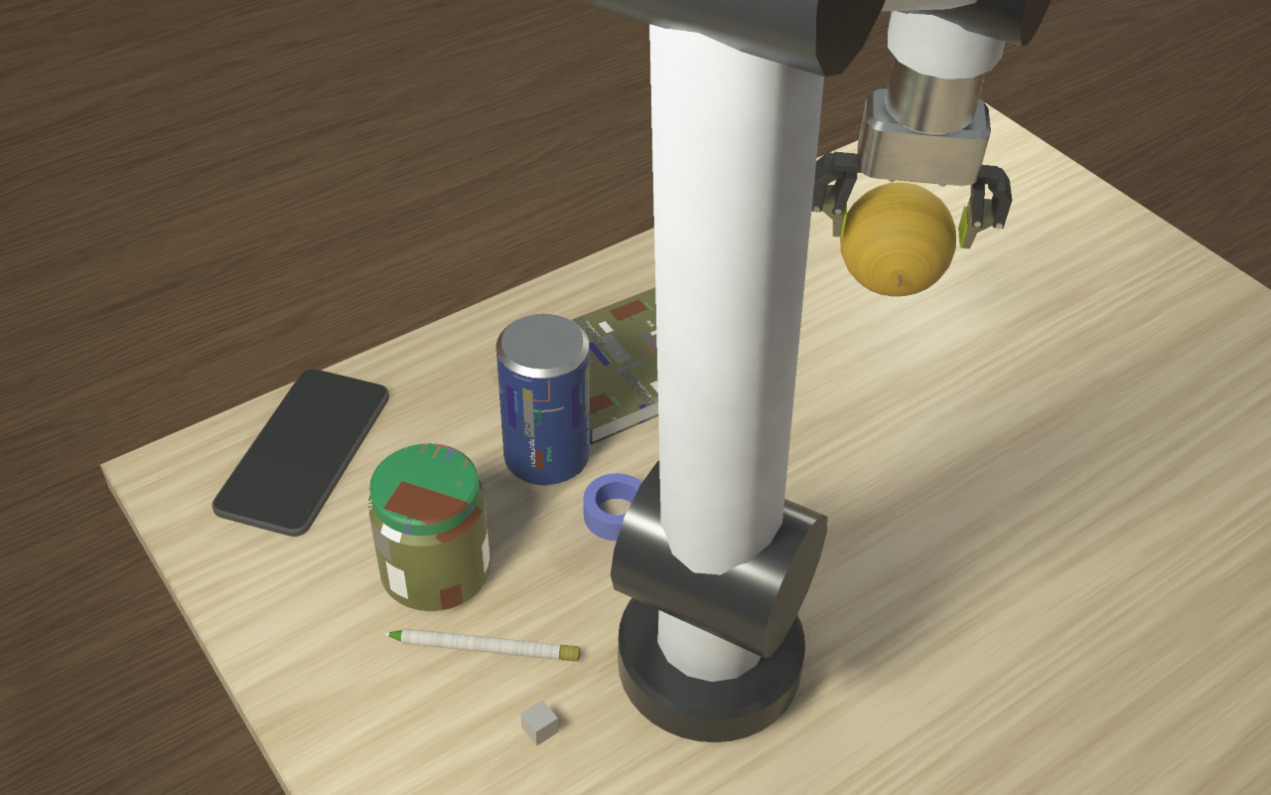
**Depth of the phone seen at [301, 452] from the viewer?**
That's 41.9 in.

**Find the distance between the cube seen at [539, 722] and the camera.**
Depth: 35.2 in.

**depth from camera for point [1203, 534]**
Point [1203, 534] sits about 40.8 in away.

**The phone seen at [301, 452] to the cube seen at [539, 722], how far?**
~12.1 in

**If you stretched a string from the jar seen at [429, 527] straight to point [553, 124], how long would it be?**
Somewhere around 71.4 in.

